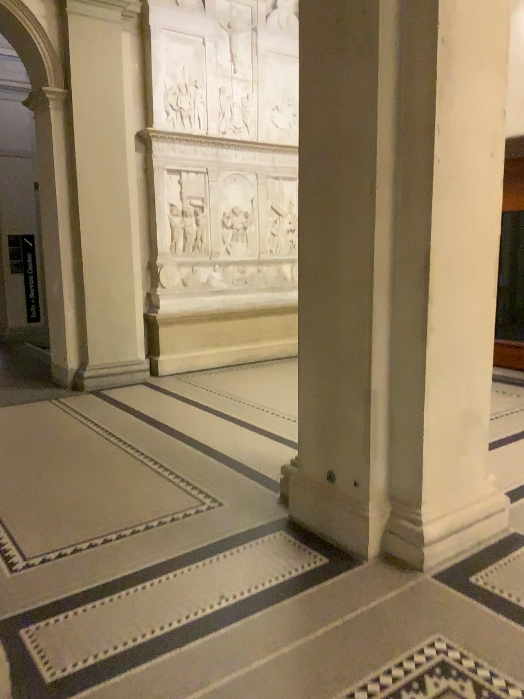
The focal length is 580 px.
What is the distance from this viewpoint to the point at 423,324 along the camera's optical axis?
276 cm

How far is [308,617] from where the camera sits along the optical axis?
2400 mm

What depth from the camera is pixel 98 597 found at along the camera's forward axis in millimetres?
2549

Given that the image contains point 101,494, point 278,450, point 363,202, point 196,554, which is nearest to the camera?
point 363,202

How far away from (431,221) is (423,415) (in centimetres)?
92

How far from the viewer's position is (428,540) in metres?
2.81

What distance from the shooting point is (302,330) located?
315 cm

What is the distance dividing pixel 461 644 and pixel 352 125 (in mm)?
2225

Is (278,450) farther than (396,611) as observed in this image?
Yes

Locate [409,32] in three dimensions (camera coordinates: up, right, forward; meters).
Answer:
(1.37, 0.66, 2.59)

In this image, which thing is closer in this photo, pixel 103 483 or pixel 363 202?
pixel 363 202

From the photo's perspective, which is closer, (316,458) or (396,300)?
(396,300)

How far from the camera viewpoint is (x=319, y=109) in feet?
9.41

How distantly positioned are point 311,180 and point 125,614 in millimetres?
2184

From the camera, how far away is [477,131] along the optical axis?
9.02ft

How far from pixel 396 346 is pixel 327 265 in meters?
0.53

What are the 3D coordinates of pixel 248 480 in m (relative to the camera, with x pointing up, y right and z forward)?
(-0.91, -0.08, 3.82)

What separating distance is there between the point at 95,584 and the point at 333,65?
8.70 feet

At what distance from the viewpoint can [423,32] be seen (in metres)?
2.59

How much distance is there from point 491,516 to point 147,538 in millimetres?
1825

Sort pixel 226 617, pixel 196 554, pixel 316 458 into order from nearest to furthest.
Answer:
1. pixel 226 617
2. pixel 196 554
3. pixel 316 458

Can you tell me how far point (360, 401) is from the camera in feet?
9.40

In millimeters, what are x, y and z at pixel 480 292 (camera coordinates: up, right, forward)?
(252, 1116, 2965)
